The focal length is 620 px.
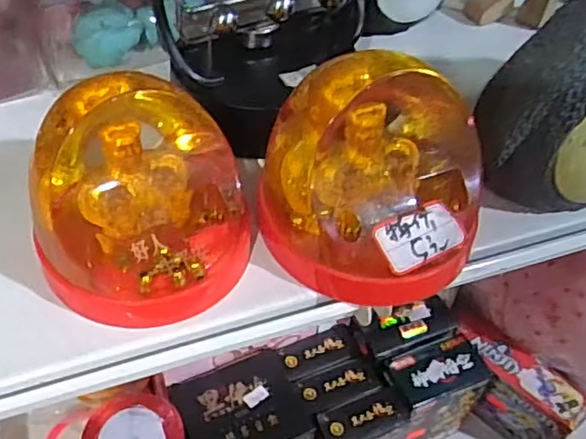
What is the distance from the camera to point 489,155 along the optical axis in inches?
11.46

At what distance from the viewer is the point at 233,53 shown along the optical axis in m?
0.349

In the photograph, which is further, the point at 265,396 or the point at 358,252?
the point at 265,396

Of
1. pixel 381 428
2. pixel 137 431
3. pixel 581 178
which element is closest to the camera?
pixel 581 178

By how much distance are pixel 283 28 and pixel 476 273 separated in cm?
17.3

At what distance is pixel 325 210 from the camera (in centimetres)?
26.8

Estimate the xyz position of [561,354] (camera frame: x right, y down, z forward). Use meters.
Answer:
(0.248, 0.127, 0.601)

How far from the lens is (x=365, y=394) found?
0.558 m

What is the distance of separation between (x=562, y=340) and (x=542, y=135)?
356 mm

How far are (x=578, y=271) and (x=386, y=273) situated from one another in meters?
0.333

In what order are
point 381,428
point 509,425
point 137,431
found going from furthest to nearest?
point 509,425 → point 381,428 → point 137,431

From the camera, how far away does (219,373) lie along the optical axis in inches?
21.43

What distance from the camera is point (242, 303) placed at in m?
0.268

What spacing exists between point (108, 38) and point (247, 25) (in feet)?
0.296

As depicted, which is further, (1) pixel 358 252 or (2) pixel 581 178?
(2) pixel 581 178

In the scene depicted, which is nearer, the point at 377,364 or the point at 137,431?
the point at 137,431

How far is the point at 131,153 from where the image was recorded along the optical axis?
0.835ft

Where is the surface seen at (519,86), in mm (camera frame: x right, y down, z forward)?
(97, -57, 286)

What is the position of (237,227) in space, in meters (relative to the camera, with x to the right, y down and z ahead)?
(-0.024, 0.004, 0.269)

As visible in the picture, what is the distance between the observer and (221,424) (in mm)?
508

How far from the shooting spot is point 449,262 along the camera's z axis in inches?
10.62

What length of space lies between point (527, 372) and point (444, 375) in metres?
0.096

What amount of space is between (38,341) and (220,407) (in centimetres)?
29.8
